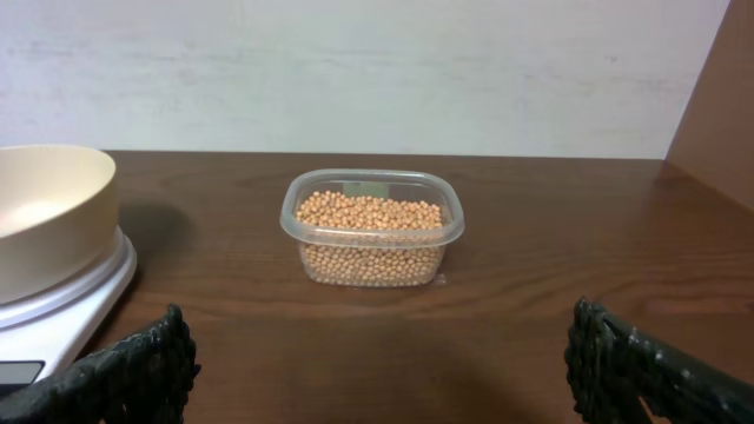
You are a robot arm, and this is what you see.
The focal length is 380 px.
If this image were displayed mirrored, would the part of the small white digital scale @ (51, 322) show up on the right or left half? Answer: right
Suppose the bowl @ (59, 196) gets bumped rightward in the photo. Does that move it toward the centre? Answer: yes
